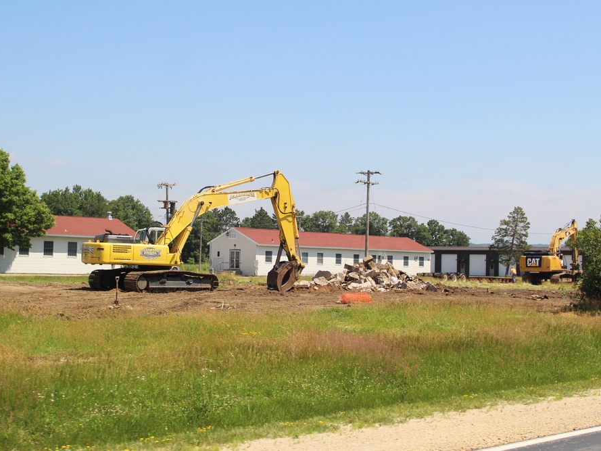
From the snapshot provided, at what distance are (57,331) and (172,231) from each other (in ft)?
51.7

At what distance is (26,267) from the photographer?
4783 centimetres

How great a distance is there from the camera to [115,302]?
72.4 feet

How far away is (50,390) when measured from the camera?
8515mm

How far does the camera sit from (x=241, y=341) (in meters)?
12.2

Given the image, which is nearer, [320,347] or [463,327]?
[320,347]

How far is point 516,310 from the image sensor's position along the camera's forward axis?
22.1 meters

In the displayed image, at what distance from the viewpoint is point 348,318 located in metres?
19.2

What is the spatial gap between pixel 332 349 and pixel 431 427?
3699 mm

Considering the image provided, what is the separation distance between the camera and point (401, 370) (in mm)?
10768

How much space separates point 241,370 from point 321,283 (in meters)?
23.2

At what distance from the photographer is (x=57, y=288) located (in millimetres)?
32044

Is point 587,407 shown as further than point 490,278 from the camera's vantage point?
No

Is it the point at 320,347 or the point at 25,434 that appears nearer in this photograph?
the point at 25,434

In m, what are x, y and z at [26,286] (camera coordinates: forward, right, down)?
(33.14, -13.93, 3.09)

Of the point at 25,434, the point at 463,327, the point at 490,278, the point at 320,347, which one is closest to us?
the point at 25,434

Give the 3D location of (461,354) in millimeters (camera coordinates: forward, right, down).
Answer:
(12233, 2983, 2395)

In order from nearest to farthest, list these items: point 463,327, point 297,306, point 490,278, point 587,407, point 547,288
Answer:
point 587,407 < point 463,327 < point 297,306 < point 547,288 < point 490,278

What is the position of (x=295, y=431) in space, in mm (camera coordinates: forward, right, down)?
(7781, -57, 2442)

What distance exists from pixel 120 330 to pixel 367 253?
4148 cm

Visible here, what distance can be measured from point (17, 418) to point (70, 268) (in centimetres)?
4477

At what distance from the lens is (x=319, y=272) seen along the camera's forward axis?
1384 inches

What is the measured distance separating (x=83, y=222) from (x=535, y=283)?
1386 inches
